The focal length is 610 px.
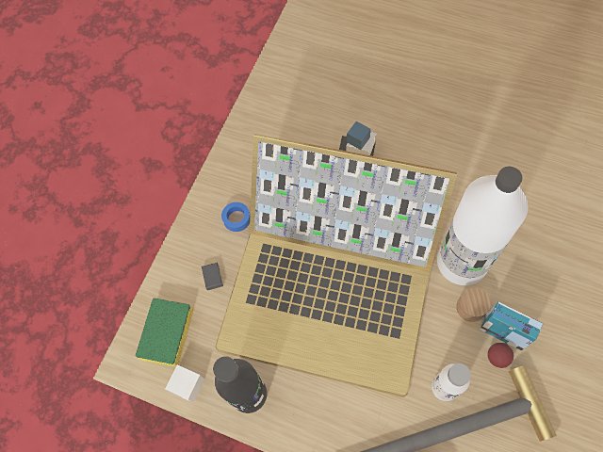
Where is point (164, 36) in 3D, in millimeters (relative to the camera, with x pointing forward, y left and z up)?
(2282, 515, 713)

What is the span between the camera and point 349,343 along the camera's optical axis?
993mm

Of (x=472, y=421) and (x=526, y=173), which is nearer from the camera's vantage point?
(x=472, y=421)

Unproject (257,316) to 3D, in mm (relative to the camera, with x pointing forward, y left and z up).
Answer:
(1018, 73, -152)

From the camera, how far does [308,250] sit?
3.480ft

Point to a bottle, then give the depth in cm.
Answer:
(451, 381), 85.8 cm

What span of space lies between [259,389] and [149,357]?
209mm

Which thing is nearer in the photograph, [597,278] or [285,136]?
[597,278]

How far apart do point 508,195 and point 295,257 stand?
0.40 m

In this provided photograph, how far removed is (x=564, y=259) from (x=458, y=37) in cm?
50.3

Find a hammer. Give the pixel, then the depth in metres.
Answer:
[481, 419], 0.923 metres

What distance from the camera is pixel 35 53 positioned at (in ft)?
7.48

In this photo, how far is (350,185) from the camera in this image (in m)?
0.97

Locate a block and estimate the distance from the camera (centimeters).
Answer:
(185, 383), 95.2 centimeters

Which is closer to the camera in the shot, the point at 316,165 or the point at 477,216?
the point at 477,216

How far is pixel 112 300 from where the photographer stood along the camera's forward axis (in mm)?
1879

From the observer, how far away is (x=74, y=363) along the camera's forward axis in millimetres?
1808

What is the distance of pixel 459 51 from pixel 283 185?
0.50 metres

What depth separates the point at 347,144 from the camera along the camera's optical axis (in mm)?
1106

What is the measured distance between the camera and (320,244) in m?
1.05
